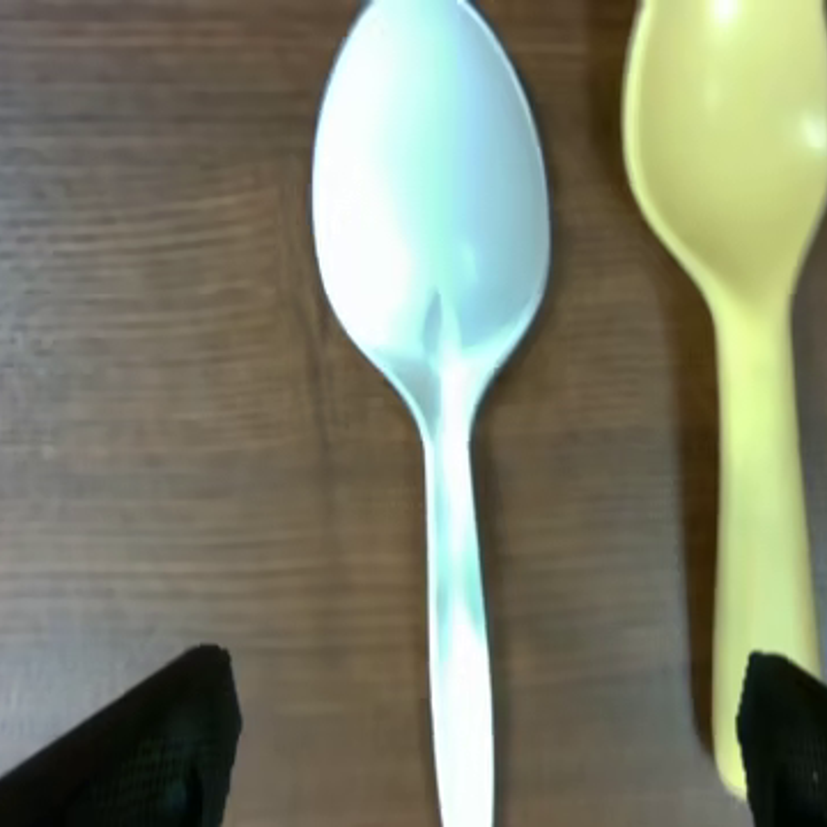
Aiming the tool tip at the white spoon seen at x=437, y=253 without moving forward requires 1 cm left and 4 cm up.
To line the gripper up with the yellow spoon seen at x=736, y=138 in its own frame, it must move 6 cm up.
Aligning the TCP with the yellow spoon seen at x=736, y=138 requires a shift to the right.
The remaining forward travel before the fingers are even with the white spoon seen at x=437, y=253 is 5 cm.
